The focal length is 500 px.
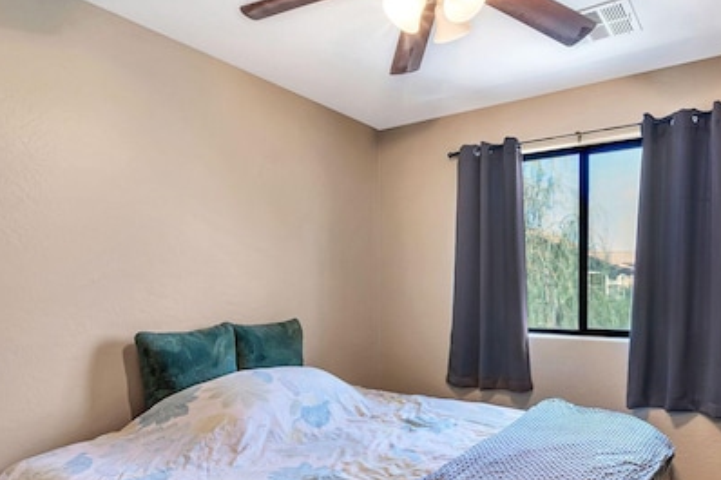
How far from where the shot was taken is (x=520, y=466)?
162 cm

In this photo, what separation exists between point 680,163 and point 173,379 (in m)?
2.70

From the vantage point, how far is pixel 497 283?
3.11 m

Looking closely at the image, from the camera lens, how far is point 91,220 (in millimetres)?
2293

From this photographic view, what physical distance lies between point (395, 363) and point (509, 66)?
2135 millimetres

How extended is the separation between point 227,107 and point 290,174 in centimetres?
54

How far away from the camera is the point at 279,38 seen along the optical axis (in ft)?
8.43

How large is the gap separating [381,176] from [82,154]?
2.07 m

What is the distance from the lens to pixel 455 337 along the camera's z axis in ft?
10.7

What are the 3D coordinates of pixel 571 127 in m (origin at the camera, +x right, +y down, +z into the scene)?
(1.28, -0.67, 2.98)

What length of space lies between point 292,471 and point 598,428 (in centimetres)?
126

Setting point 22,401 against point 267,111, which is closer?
point 22,401

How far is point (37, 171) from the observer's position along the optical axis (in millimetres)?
2150

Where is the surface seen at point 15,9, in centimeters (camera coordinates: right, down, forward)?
(-130, -87, 216)

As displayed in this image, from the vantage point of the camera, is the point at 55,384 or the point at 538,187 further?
the point at 538,187

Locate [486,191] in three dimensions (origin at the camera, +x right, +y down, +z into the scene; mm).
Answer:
(819, -305, 3188)

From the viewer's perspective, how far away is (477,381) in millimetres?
3163

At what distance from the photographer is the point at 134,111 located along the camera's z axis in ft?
8.16

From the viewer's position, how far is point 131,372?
2371mm

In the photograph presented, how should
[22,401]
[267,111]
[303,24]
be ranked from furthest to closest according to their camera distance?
[267,111] > [303,24] > [22,401]

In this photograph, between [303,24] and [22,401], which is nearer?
[22,401]

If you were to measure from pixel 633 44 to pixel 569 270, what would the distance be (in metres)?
1.29

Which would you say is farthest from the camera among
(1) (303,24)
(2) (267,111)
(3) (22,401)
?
(2) (267,111)
